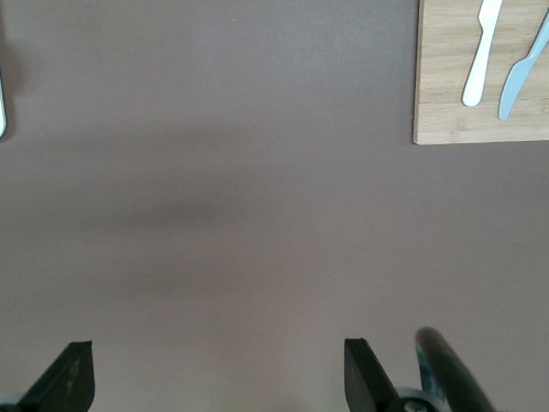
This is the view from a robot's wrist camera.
**Question:** At what distance from the camera does the cutting board appear? Report lengths in millimetres.
**Answer:** About 556 millimetres

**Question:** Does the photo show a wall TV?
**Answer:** No

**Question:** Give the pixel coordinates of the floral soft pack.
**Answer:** Not visible

**Question:** Compute the depth of the spot at pixel x=150, y=229 in camera coordinates. Report lengths in millimetres.
**Answer:** About 620 millimetres

